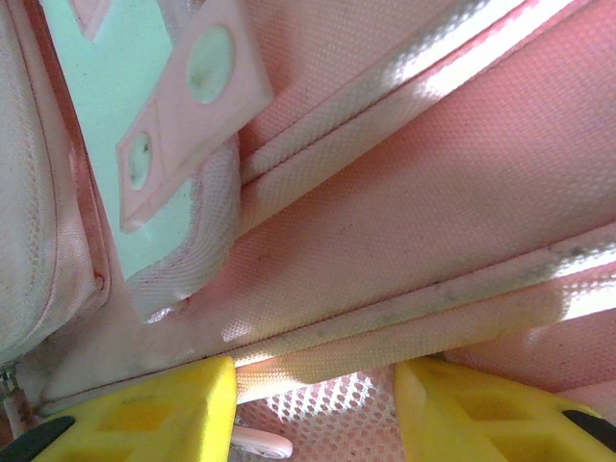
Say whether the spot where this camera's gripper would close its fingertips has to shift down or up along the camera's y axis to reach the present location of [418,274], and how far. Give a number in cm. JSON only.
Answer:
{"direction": "up", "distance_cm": 2.7}

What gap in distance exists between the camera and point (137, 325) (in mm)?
116

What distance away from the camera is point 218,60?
0.07m

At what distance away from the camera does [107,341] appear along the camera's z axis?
0.12 m

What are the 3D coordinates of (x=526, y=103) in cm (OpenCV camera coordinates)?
(3.8, -2.3, 6.6)

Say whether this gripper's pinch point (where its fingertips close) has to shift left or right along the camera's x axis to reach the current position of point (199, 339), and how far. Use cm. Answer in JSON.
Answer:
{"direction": "left", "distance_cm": 3.2}

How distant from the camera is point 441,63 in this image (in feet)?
0.20

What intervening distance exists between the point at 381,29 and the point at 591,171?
4.2cm

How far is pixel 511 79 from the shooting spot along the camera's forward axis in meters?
0.07

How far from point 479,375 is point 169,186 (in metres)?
0.08

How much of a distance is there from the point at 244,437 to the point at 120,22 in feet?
0.36

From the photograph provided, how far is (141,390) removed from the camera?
0.07 m

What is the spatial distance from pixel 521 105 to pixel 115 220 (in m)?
0.09

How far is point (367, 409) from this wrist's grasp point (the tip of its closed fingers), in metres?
0.02

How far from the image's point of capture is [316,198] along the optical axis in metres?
0.09

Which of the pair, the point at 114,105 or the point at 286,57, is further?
the point at 114,105

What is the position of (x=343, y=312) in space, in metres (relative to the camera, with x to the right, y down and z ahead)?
(0.007, 0.018, 0.085)

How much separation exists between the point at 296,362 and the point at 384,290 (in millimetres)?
30

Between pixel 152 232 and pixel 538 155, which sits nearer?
pixel 538 155

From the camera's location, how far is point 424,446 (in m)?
0.07

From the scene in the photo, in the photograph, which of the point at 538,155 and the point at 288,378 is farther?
the point at 288,378

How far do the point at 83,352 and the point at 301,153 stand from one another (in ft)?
0.37

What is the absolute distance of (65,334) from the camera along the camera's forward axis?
5.33 inches

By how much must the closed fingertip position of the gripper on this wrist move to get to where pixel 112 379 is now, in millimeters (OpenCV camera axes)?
(-65, 12, 27)

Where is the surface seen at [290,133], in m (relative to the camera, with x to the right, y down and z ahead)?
(-0.004, -0.018, 0.070)
